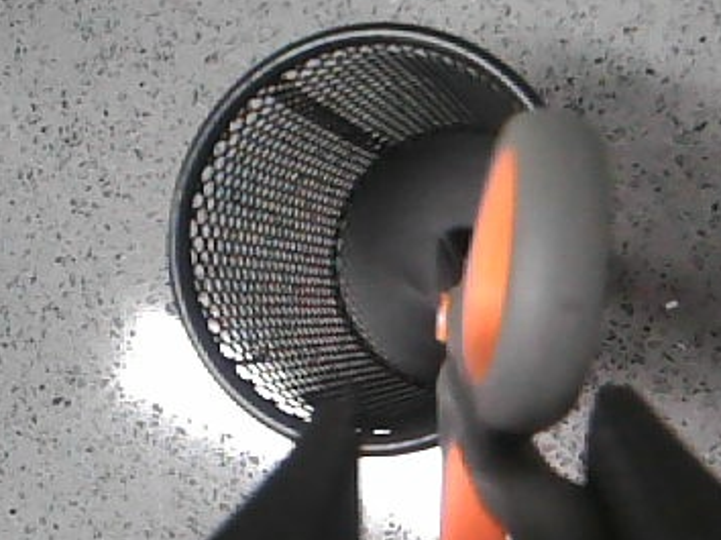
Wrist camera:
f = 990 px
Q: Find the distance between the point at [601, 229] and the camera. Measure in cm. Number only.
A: 8.9
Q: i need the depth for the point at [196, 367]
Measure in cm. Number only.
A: 32.1
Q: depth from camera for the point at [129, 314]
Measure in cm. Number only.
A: 32.9
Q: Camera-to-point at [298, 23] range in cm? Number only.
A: 31.9
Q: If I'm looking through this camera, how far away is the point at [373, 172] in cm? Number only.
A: 29.7
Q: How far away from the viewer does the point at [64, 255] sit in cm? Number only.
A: 33.7
